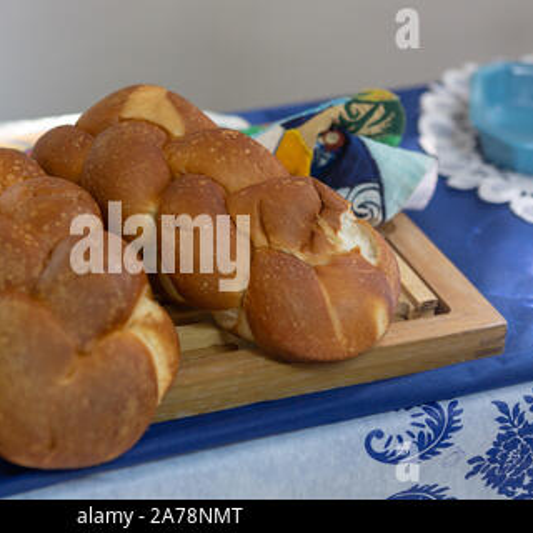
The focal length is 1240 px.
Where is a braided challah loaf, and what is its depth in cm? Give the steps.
Position in the image: (237, 175)
Edges: (84, 115), (383, 332)
Apparent size = √((383 − 84)² + (332 − 115)²) = 369 px
Actual size ≈ 20.8 cm
Depth = focal length × actual size / apparent size = 1240 × 20.8 / 369 = 69.9 cm
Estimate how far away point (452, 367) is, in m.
0.736
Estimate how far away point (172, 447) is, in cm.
68.7
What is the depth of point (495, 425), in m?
0.734
